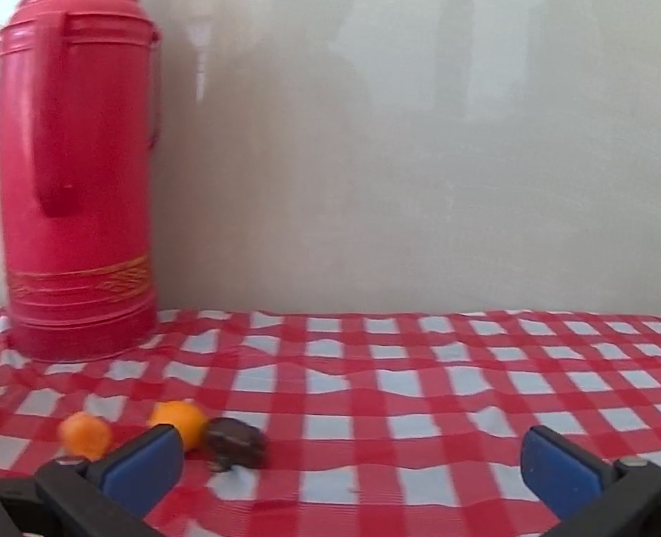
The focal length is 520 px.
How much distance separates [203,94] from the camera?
1.638 feet

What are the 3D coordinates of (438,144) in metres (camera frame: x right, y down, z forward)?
(0.110, -0.128, 0.523)

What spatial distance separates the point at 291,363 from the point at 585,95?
16.82 inches

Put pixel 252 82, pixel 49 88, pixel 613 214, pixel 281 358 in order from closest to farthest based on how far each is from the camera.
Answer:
pixel 49 88
pixel 281 358
pixel 252 82
pixel 613 214

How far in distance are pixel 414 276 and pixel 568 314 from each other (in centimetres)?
18.8

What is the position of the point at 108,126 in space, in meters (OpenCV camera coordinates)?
(-0.175, -0.114, 0.377)

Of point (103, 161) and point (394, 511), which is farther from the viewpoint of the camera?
point (103, 161)

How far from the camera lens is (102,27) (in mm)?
347

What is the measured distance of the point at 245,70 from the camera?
0.496m

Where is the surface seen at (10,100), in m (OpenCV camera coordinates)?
(-0.256, -0.138, 0.346)

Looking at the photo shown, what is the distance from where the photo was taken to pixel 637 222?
0.549 m

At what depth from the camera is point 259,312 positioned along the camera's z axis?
52.2 cm

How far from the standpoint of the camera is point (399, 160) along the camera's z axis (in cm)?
52.5

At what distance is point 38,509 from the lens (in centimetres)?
7.3

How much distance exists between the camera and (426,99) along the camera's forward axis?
510 millimetres

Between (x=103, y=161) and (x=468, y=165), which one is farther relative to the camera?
(x=468, y=165)

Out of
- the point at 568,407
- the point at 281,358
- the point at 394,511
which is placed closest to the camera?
the point at 394,511

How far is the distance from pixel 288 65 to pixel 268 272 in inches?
8.44

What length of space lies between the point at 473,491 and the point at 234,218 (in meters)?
0.365

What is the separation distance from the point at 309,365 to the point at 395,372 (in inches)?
2.72

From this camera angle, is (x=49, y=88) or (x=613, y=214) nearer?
(x=49, y=88)

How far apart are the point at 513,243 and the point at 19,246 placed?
489 millimetres

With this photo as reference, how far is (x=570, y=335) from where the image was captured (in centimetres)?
49.4
